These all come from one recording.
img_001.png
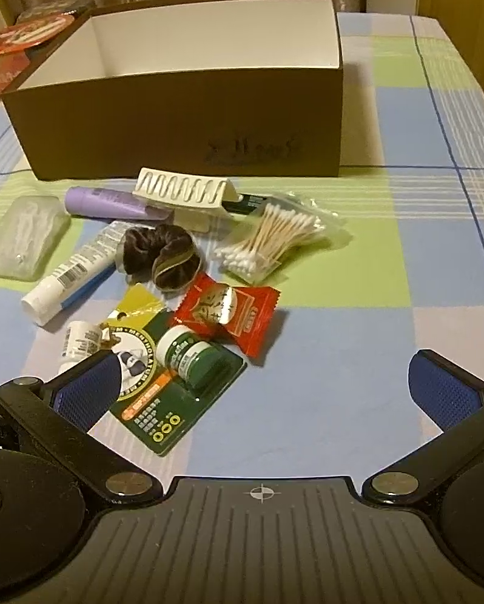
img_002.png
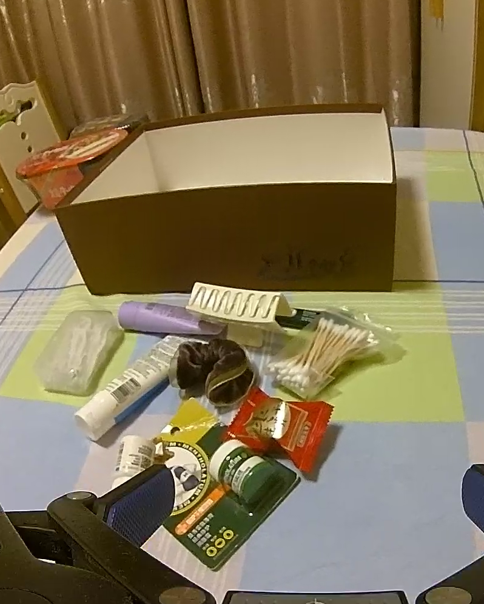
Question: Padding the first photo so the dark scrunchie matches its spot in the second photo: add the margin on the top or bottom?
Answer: Top.

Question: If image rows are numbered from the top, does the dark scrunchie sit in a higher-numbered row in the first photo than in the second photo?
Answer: No.

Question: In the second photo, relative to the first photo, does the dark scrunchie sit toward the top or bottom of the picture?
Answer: Bottom.

